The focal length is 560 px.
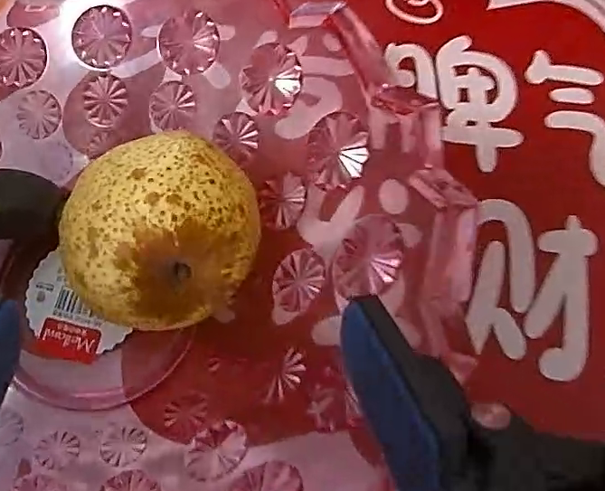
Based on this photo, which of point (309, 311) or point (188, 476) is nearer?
point (188, 476)

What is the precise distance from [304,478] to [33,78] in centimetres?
20.8

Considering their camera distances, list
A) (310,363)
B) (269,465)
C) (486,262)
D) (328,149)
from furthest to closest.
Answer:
(486,262), (328,149), (310,363), (269,465)

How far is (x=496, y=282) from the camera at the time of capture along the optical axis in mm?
225

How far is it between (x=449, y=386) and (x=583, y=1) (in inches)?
12.04

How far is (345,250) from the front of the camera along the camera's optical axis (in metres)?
0.19

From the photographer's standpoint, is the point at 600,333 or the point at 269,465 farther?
the point at 600,333

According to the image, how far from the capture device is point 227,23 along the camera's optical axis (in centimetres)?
21.5

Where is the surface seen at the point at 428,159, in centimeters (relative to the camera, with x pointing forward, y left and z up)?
(17.0, -4.0, 2.6)

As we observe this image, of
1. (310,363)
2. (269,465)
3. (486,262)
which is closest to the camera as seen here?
(269,465)

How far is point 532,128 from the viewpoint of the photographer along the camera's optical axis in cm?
25.6

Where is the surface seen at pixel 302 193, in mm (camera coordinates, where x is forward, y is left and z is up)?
(209, 0, 19)

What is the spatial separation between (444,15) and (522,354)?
186 mm

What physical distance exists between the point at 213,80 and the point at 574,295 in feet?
0.60

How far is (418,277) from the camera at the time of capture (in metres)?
0.16

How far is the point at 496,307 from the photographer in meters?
0.22

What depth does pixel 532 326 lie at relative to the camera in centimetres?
21.7

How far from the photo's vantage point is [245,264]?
0.19 meters

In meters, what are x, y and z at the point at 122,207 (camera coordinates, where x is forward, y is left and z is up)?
(0.164, 0.055, 0.011)

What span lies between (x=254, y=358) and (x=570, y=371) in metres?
0.13

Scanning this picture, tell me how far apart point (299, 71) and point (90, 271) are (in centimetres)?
10.9

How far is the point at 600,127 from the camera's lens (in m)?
0.26

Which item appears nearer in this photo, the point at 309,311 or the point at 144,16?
the point at 309,311
